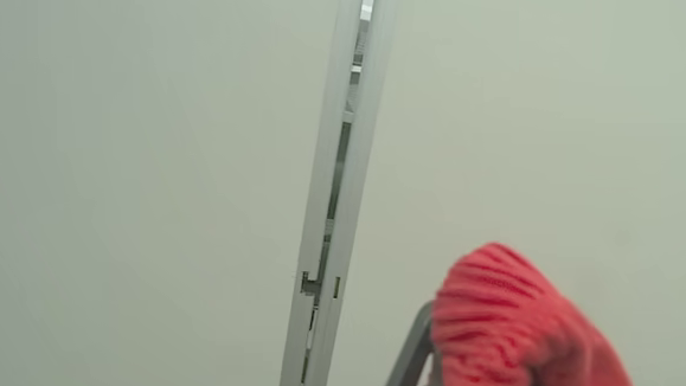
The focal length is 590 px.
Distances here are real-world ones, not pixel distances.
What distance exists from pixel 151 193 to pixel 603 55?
2.508ft

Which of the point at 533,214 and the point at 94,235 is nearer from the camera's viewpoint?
the point at 94,235

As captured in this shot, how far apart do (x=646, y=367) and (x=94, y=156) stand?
102.2cm

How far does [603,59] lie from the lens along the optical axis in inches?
38.51

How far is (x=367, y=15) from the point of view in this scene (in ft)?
3.020

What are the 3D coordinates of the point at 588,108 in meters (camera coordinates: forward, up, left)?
(0.981, 0.149, -0.425)

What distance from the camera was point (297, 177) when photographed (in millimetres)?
924

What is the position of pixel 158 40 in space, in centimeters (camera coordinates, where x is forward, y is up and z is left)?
(88.1, 20.5, 24.9)

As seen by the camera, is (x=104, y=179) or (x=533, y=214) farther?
(x=533, y=214)

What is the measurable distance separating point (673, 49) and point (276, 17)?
27.10 inches

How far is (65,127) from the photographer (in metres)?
0.873

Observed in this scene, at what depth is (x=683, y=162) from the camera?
101.5 centimetres

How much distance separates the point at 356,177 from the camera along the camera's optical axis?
3.068ft

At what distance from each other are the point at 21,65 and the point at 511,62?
70.2 centimetres

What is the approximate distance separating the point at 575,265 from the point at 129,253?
0.733 meters

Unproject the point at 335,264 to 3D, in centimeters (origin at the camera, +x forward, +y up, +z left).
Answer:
(94.1, -11.7, 1.0)

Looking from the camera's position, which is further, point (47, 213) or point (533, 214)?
point (533, 214)

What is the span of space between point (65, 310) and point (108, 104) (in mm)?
300

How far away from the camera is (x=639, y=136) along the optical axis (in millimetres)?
999

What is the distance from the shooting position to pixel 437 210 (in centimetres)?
95.7

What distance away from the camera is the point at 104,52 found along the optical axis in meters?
0.873
